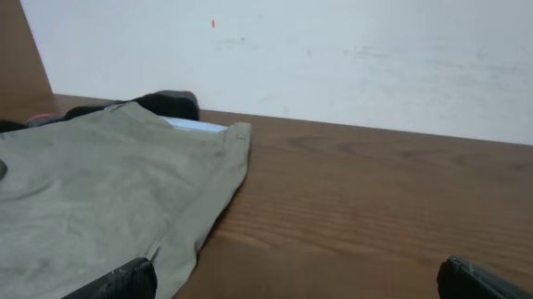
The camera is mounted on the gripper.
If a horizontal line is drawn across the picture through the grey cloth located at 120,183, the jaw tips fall below it.
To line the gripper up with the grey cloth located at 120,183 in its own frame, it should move 19.1 centimeters to the left and 8.5 centimeters down.
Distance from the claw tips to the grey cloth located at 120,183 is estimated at 29.5 centimeters.
